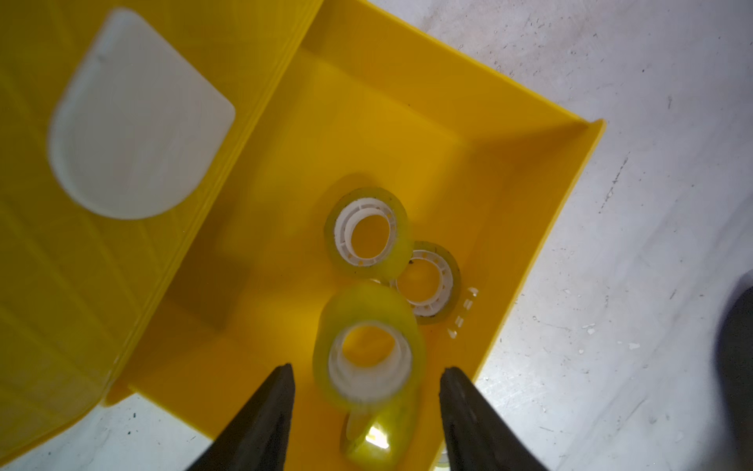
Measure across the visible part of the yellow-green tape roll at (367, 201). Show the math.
Physical size ≈ 4.7 cm
Edges: (324, 233), (411, 233)
Size in the image = 411 − 324 = 87 px
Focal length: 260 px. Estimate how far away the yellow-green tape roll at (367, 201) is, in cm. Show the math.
Depth = focal length × physical size ÷ size in the image = 260 × 4.7 ÷ 87 = 14.0 cm
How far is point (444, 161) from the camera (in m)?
0.17
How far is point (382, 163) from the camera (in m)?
0.17
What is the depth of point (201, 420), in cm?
11.2
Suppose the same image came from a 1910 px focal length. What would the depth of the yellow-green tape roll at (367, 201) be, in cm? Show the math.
Depth = focal length × physical size ÷ size in the image = 1910 × 4.7 ÷ 87 = 103.2 cm
